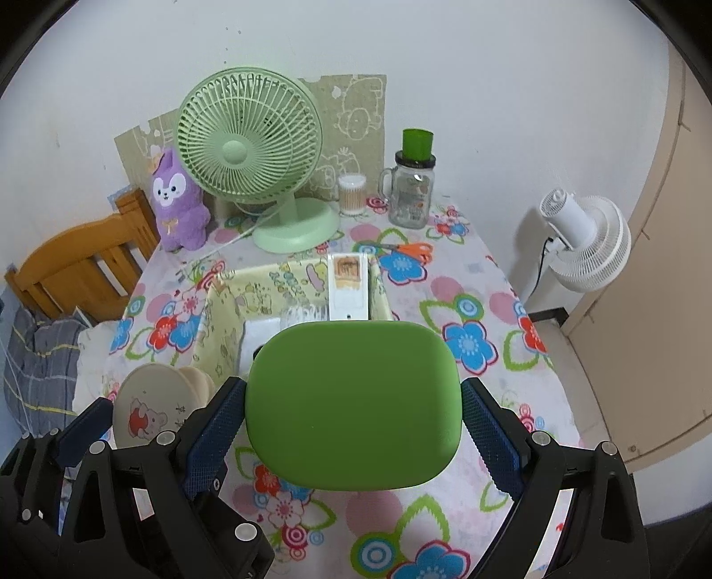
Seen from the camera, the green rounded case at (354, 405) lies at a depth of 0.101 m.
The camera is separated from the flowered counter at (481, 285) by 0.408 m.
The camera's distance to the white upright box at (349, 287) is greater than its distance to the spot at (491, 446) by 0.220 m.
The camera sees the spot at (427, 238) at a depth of 0.488 m.
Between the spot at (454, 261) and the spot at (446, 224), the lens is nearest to the spot at (454, 261).
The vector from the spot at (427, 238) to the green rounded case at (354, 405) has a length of 0.442 m.
